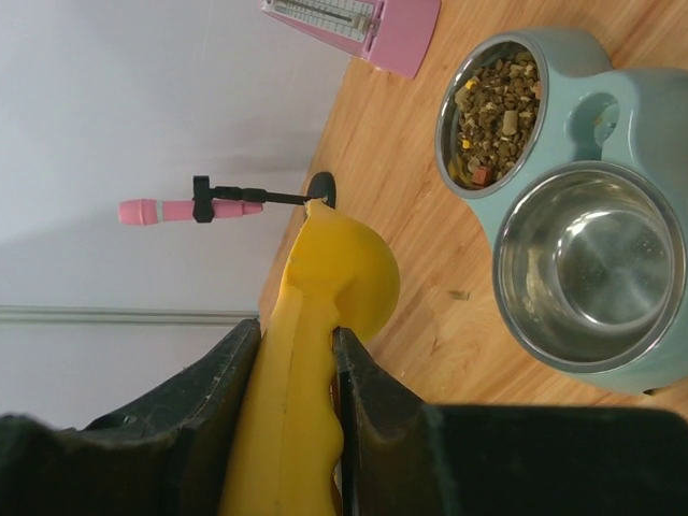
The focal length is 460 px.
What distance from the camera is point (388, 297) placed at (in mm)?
182

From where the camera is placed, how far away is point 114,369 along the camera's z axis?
1.00m

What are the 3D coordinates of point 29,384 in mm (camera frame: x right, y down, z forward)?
(-648, 260, 915)

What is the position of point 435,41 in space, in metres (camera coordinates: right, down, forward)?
(0.108, -0.256, 0.545)

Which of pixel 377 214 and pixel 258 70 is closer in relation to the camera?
pixel 377 214

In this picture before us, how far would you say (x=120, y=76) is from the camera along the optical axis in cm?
70.6

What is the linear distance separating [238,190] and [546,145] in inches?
20.44

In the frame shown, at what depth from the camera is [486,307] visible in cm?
44.8

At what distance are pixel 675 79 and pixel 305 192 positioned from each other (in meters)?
0.74

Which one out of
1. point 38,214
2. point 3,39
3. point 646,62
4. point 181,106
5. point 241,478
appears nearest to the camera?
point 241,478

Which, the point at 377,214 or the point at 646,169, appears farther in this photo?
the point at 377,214

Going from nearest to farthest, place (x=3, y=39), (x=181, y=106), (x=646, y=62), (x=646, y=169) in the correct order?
(x=646, y=169) → (x=646, y=62) → (x=3, y=39) → (x=181, y=106)

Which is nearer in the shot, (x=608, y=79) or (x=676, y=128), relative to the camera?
(x=676, y=128)

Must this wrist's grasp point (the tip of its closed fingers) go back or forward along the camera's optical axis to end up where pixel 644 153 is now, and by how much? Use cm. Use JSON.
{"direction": "forward", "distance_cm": 11.3}

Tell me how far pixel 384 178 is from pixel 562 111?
0.34m

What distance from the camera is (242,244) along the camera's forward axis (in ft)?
3.51

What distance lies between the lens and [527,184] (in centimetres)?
33.9

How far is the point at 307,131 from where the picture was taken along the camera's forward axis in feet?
2.87

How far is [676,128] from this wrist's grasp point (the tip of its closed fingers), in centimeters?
24.5

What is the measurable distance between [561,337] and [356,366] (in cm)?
26.1

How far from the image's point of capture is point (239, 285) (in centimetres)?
118.9

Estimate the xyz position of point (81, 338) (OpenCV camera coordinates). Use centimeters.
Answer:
(-59.5, 18.1, 101.3)

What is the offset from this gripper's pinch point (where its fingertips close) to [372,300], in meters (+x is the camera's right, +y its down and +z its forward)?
(0.023, -0.001, 0.026)

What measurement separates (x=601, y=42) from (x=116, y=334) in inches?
41.81

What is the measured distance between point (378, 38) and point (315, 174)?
0.38 meters

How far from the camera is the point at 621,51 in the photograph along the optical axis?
0.33 metres

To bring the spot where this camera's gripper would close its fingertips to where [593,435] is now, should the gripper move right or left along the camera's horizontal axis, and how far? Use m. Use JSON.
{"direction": "right", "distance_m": 0.030}
